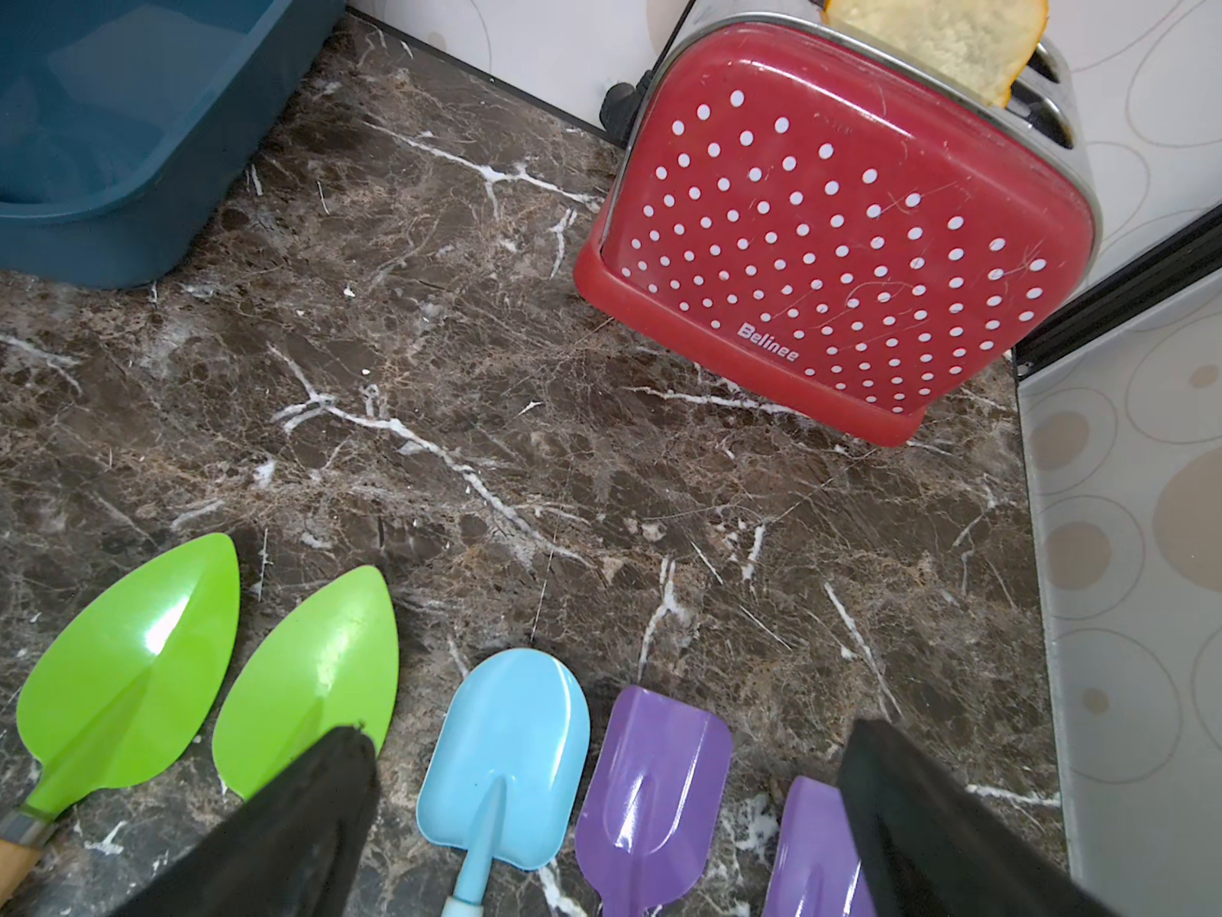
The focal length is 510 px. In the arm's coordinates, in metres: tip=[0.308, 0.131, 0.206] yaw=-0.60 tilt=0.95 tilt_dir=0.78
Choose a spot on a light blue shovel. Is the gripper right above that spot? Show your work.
Light blue shovel: pixel (512, 738)
Where the gripper would land: (515, 737)
Offset right in the image ≈ -0.001 m
Offset up in the image ≈ -0.001 m
Image right, in the arm's axes = (cos(yaw), sin(yaw)) = (cos(-0.60), sin(-0.60)) = (0.825, -0.565)
Image up, in the arm's axes = (-sin(yaw), cos(yaw)) = (0.565, 0.825)
Move = offset right × image right + offset up × image up = -0.001 × (0.825, -0.565) + (-0.001) × (0.565, 0.825) = (-0.001, 0.000) m
Target = tip + move = (0.308, 0.131) + (-0.001, 0.000) = (0.307, 0.131) m
Length of the move = √((-0.001)² + 0.000²) = 0.001 m
Lined up (within 0.02 m)? 0.001 < 0.02, so yes
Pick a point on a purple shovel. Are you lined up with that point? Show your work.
Purple shovel: pixel (651, 772)
Where the gripper would land: (515, 737)
Offset right in the image ≈ 0.069 m
Offset up in the image ≈ -0.014 m
Image right, in the arm's axes = (cos(yaw), sin(yaw)) = (cos(-0.60), sin(-0.60)) = (0.825, -0.565)
Image up, in the arm's axes = (-sin(yaw), cos(yaw)) = (0.565, 0.825)
Move = offset right × image right + offset up × image up = 0.069 × (0.825, -0.565) + (-0.014) × (0.565, 0.825) = (0.049, -0.051) m
Target = tip + move = (0.308, 0.131) + (0.049, -0.051) = (0.357, 0.080) m
Length of the move = √(0.049² + (-0.051)²) = 0.071 m
Lined up (within 0.02 m)? 0.071 ≥ 0.02, so no
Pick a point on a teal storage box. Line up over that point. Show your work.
Teal storage box: pixel (39, 231)
Where the gripper would land: (515, 737)
Offset right in the image ≈ -0.242 m
Offset up in the image ≈ 0.192 m
Image right, in the arm's axes = (cos(yaw), sin(yaw)) = (cos(-0.60), sin(-0.60)) = (0.825, -0.565)
Image up, in the arm's axes = (-sin(yaw), cos(yaw)) = (0.565, 0.825)
Move = offset right × image right + offset up × image up = -0.242 × (0.825, -0.565) + 0.192 × (0.565, 0.825) = (-0.091, 0.295) m
Target = tip + move = (0.308, 0.131) + (-0.091, 0.295) = (0.217, 0.426) m
Length of the move = √((-0.091)² + 0.295²) = 0.309 m
Lined up already (within 0.02 m)? 0.309 ≥ 0.02, so no
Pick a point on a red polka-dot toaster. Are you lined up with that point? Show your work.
Red polka-dot toaster: pixel (832, 253)
Where the gripper would land: (515, 737)
Offset right in the image ≈ 0.140 m
Offset up in the image ≈ 0.222 m
Image right, in the arm's axes = (cos(yaw), sin(yaw)) = (cos(-0.60), sin(-0.60)) = (0.825, -0.565)
Image up, in the arm's axes = (-sin(yaw), cos(yaw)) = (0.565, 0.825)
Move = offset right × image right + offset up × image up = 0.140 × (0.825, -0.565) + 0.222 × (0.565, 0.825) = (0.241, 0.104) m
Target = tip + move = (0.308, 0.131) + (0.241, 0.104) = (0.549, 0.235) m
Length of the move = √(0.241² + 0.104²) = 0.262 m
Lined up (within 0.02 m)? 0.262 ≥ 0.02, so no
